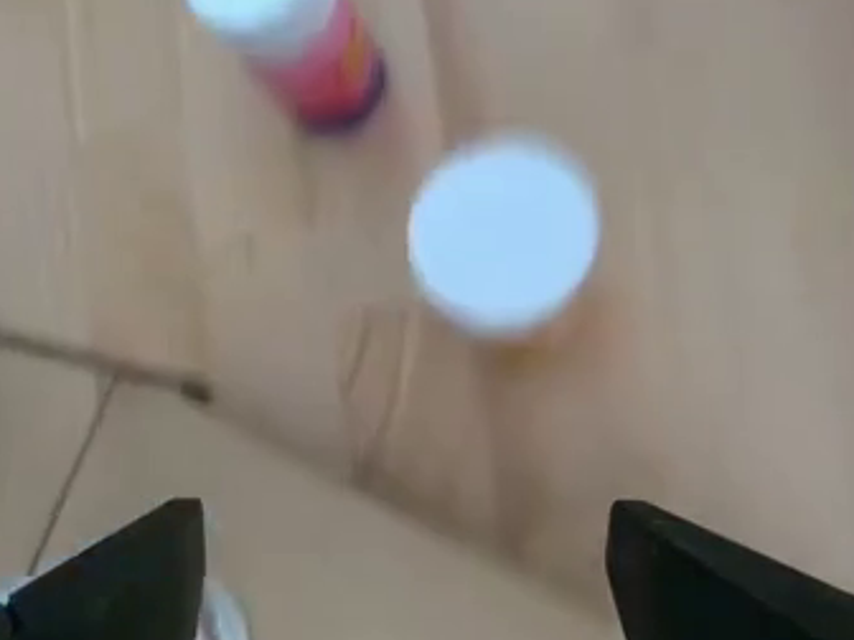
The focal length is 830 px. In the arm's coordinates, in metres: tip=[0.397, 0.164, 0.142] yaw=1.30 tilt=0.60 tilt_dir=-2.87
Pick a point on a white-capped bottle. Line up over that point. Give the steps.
White-capped bottle: at (499, 234)
Spot straight below the gripper: (536, 518)
Gap right in the picture ≈ 0.001 m
Gap up in the picture ≈ 0.067 m
Picture right, in the arm's axes = (cos(yaw), sin(yaw)) = (cos(1.30), sin(1.30)) = (0.267, 0.964)
Picture up, in the arm's axes = (-sin(yaw), cos(yaw)) = (-0.964, 0.267)
Move = gap right × picture right + gap up × picture up = 0.001 × (0.267, 0.964) + 0.067 × (-0.964, 0.267) = (-0.064, 0.019) m
Goal = tip + move = (0.397, 0.164) + (-0.064, 0.019) = (0.333, 0.183) m
Distance to move = √((-0.064)² + 0.019²) = 0.067 m
Lined up to begin with (within 0.02 m)? 0.067 ≥ 0.02, so no
